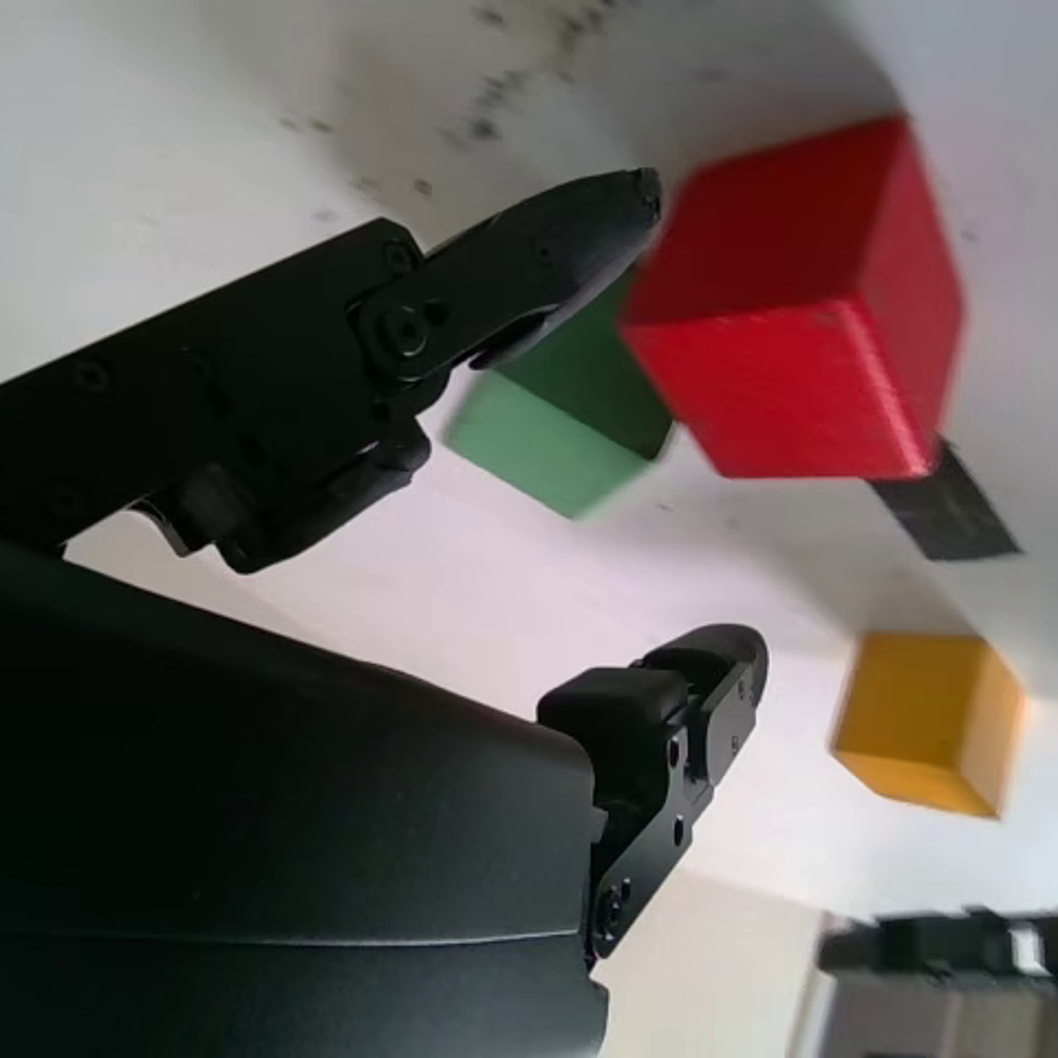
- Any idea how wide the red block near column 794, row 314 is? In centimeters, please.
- Roughly 6.7 centimeters.
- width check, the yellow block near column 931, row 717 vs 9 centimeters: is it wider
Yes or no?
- No.
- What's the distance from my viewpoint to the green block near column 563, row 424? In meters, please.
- Roughly 0.213 meters.
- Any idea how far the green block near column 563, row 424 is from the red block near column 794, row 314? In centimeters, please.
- Roughly 7.6 centimeters.
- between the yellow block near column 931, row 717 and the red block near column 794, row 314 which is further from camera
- The yellow block.
